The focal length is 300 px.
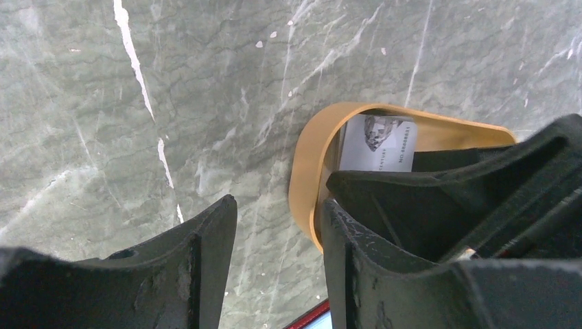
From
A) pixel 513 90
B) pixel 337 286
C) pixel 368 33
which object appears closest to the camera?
pixel 337 286

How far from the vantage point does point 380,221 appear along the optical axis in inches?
6.01

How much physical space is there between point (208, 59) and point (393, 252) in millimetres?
143

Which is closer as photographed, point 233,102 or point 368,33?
point 233,102

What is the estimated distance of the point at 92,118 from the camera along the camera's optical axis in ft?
0.500

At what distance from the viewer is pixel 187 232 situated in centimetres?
9.5

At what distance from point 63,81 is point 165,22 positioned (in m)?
0.058

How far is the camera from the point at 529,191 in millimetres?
88

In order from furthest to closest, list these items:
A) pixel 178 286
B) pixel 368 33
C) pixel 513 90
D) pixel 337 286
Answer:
1. pixel 513 90
2. pixel 368 33
3. pixel 337 286
4. pixel 178 286

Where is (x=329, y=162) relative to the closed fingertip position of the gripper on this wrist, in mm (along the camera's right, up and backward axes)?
(31, 20, -41)

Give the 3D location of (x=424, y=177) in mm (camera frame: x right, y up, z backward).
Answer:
(58, -5, -127)

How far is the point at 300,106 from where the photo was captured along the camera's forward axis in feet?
0.648

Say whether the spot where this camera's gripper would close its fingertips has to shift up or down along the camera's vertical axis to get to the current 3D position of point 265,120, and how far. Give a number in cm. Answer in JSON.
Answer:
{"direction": "up", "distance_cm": 4.7}

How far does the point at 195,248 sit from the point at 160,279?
24 millimetres

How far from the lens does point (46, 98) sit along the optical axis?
0.469 feet

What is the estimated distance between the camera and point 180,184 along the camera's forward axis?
0.586 feet

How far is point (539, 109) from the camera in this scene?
11.99 inches

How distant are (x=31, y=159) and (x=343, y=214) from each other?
0.155 meters

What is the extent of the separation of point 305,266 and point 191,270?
0.532 ft

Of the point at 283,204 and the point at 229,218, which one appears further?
the point at 283,204

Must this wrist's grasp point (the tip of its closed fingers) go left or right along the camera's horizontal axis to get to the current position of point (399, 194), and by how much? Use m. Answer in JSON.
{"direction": "right", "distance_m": 0.058}

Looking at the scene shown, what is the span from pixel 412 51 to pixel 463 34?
5.5cm

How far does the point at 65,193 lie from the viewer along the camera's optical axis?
6.13 inches

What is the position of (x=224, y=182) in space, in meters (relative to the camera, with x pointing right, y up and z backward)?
(-0.042, -0.010, -0.189)

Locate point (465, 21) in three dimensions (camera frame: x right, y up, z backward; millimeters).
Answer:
(142, 117, -236)

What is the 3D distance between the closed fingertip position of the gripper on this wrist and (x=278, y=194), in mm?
57

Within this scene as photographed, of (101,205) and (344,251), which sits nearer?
(344,251)
